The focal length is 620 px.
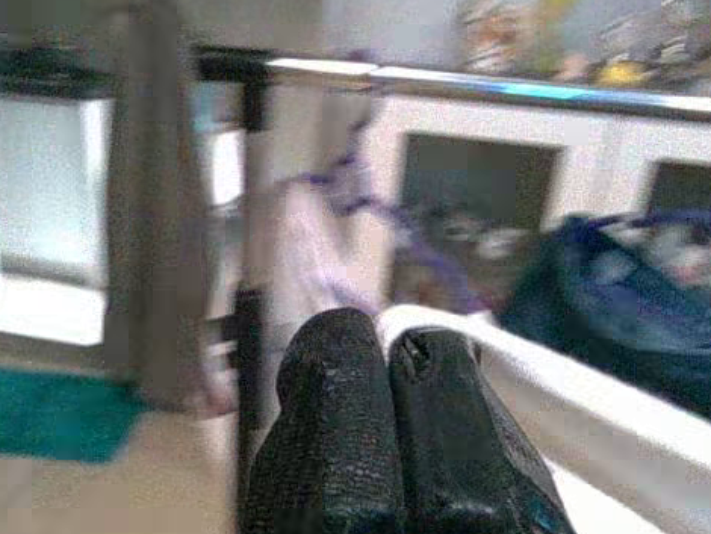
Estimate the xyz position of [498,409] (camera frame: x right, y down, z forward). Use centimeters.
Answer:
(1.7, 1.7, 7.4)

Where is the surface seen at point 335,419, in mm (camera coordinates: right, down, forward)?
(-2, 17, 66)

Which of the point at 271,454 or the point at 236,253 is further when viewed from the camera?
the point at 236,253

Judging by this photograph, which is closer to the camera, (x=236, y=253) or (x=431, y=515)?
(x=431, y=515)

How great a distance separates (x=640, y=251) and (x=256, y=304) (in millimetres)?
331

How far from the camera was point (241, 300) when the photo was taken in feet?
1.575

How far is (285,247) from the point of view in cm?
48.9

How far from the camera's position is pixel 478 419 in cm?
7.0

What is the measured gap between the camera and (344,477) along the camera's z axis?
0.196ft

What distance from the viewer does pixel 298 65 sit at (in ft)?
1.408

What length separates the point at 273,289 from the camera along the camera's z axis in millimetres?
490

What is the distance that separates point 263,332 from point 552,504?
441mm

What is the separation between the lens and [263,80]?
430mm

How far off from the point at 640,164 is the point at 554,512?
38.13 inches

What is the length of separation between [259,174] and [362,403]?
0.394m

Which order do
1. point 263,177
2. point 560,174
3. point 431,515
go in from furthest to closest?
point 560,174 > point 263,177 > point 431,515

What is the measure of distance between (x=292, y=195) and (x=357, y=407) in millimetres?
424

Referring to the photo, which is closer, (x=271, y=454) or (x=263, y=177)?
(x=271, y=454)

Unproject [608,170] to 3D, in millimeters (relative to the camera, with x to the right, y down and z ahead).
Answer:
(372, -142, 936)

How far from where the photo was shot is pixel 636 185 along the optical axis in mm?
940

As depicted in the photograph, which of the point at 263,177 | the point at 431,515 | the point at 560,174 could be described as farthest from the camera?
the point at 560,174

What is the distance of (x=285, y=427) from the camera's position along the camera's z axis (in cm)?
6.9
